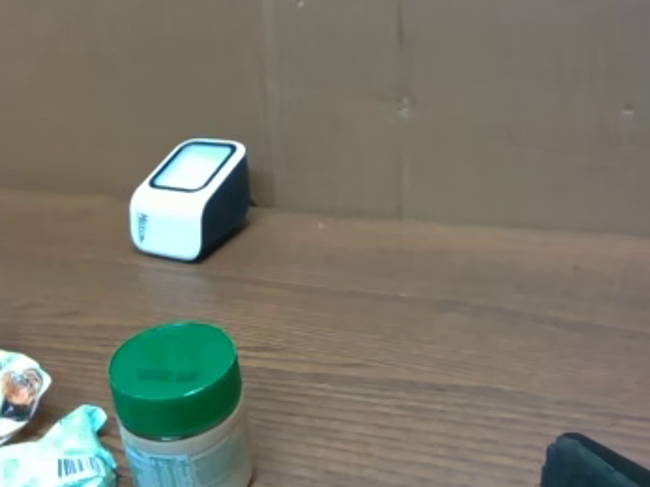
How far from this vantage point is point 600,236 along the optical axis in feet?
1.949

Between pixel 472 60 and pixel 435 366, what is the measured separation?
297mm

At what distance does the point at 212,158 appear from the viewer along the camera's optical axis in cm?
61.9

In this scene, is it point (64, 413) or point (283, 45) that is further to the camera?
point (283, 45)

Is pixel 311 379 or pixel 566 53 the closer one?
pixel 311 379

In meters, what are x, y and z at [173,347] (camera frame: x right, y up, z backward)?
(-0.080, -0.054, -0.312)

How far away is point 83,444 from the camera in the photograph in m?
0.328

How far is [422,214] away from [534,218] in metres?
0.108

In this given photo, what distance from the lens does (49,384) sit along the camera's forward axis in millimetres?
419

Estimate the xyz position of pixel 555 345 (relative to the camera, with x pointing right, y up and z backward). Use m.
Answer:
(0.158, -0.071, -0.442)

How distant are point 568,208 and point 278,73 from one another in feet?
1.037

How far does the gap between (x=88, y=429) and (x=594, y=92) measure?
489mm

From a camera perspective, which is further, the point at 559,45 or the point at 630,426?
the point at 559,45

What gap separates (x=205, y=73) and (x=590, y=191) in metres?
0.411

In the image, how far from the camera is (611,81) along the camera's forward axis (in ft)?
1.791

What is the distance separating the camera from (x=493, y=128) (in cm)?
59.3

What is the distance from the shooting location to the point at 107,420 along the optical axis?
0.385 m

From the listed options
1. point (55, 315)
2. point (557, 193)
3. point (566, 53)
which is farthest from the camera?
point (557, 193)

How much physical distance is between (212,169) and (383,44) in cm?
20.5

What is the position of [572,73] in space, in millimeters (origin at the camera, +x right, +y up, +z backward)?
(212, 148, -554)

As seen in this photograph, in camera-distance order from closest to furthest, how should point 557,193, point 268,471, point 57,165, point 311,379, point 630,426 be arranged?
1. point 268,471
2. point 630,426
3. point 311,379
4. point 557,193
5. point 57,165

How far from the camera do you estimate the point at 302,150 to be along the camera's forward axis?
66.6 centimetres

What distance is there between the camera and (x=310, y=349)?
0.450 meters
